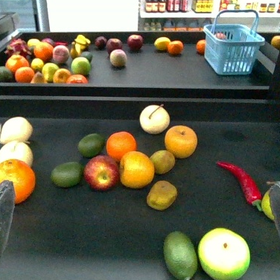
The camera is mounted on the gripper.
[request] Tell me the width of the red apple located at (x=101, y=172) in the real world. Answer in a sentence.
[reply] The true width of the red apple located at (x=101, y=172) is 8.0 cm.
[request] the green-white apple located at (x=225, y=253) vs the large black metal-framed shelf located at (x=101, y=242), which is further away
Answer in a sentence.
[reply] Between the green-white apple located at (x=225, y=253) and the large black metal-framed shelf located at (x=101, y=242), the object deeper in the scene is the large black metal-framed shelf.
